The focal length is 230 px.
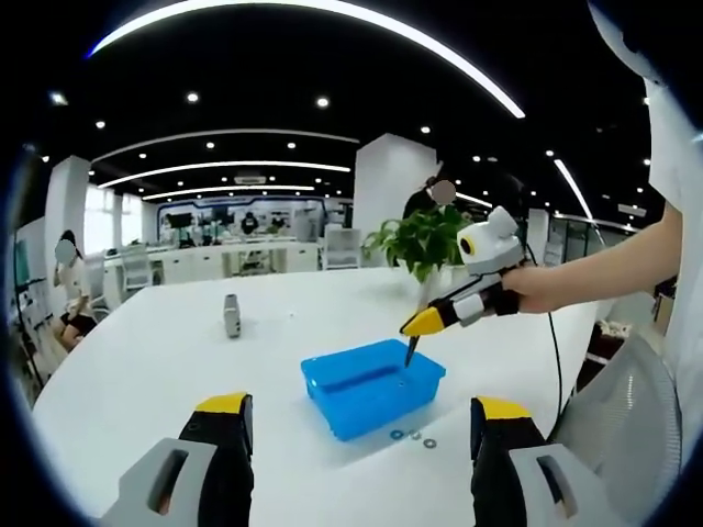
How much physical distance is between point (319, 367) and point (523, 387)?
33.8 centimetres

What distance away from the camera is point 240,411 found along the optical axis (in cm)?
7.9

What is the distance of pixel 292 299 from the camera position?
2.356 ft

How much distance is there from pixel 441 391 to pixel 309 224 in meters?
3.335

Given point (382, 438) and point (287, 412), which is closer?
point (382, 438)

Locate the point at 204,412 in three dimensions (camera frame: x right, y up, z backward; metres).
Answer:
(-0.069, -0.054, -0.071)

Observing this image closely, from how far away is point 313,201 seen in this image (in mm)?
4767

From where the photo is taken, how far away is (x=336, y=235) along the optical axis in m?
2.710

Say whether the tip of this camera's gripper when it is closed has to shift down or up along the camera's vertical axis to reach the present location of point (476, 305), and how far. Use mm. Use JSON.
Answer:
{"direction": "up", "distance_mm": 36}

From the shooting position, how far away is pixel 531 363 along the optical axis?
364 mm

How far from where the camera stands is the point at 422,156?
10.192 ft

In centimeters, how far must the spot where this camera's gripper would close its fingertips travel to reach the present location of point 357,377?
24.1

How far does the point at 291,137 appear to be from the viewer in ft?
10.796

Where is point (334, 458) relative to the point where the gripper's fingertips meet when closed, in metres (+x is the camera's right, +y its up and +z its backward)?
(-0.037, -0.126, -0.082)

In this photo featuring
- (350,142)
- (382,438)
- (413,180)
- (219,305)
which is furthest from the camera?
(350,142)

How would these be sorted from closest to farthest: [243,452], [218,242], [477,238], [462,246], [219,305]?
[243,452]
[477,238]
[462,246]
[219,305]
[218,242]

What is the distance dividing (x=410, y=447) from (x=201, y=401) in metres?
0.287

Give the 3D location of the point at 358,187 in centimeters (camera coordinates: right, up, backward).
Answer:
(-11.5, 164.4, -362.4)

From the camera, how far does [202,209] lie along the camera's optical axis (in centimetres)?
408.9

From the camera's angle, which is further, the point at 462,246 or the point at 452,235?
the point at 452,235

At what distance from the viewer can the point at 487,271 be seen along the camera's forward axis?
0.256 metres

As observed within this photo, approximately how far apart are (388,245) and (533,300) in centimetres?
58.5

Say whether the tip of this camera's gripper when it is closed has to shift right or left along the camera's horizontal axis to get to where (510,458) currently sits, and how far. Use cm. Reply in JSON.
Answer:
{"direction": "right", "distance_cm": 4.3}

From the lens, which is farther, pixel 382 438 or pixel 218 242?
pixel 218 242

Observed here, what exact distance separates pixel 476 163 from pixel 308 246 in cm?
329.3

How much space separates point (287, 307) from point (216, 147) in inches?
175.16

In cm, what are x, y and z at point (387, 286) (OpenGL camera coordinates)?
(8.8, -0.1, -93.7)
